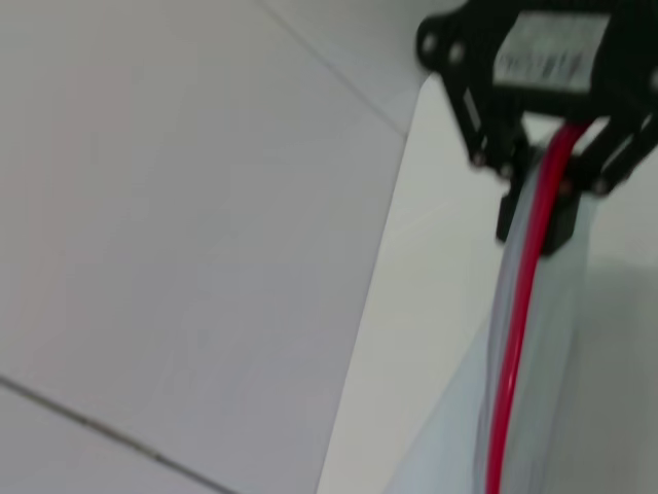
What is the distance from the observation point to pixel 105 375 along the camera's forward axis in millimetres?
337

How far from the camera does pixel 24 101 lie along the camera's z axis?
0.33 m

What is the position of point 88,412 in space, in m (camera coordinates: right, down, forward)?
(-0.122, 0.086, 0.331)

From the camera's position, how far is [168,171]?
1.217ft

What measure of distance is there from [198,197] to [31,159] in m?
0.09

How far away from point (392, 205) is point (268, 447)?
200 mm

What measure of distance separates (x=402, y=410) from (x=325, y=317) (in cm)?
8.9

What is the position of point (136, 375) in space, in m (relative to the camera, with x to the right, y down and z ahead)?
(-0.102, 0.070, 0.348)

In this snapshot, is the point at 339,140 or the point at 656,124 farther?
the point at 339,140

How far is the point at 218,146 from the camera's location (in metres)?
0.39

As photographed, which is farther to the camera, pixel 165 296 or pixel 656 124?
pixel 165 296

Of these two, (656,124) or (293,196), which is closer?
(656,124)

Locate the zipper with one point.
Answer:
[512, 340]

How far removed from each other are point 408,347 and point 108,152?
209mm

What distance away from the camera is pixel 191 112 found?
386 mm

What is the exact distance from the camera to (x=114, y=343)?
34.2 centimetres

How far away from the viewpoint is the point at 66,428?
0.32m

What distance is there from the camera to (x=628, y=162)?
116 mm
